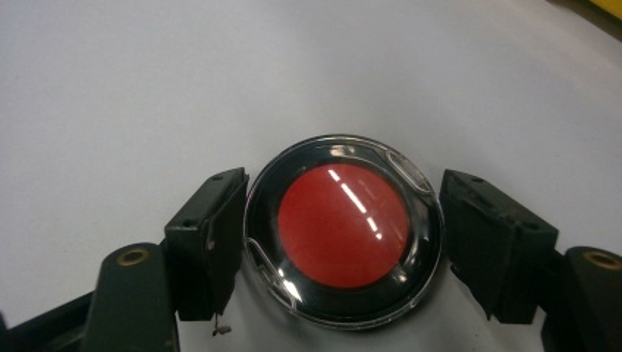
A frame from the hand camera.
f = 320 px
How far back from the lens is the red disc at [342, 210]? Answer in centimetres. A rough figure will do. Estimated at 9 cm.
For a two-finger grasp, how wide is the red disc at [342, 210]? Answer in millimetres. It measures about 34 mm.
